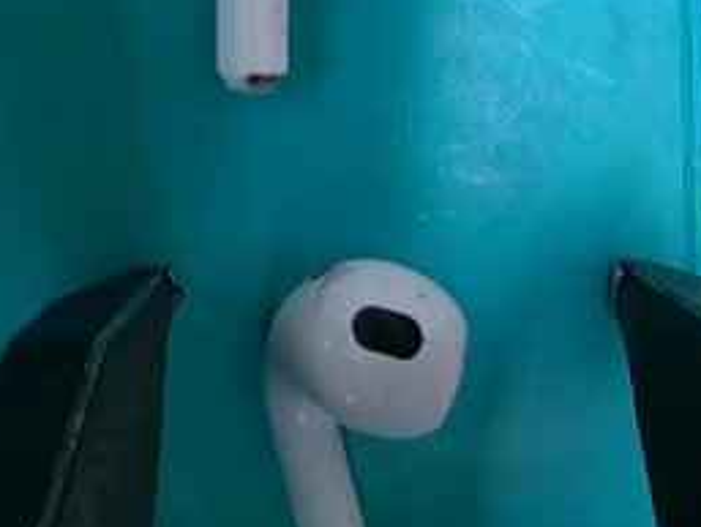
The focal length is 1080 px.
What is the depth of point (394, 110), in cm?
10.2
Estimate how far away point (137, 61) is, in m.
0.099
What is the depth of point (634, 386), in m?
0.095
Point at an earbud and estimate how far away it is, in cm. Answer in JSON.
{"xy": [364, 367], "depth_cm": 9.6}
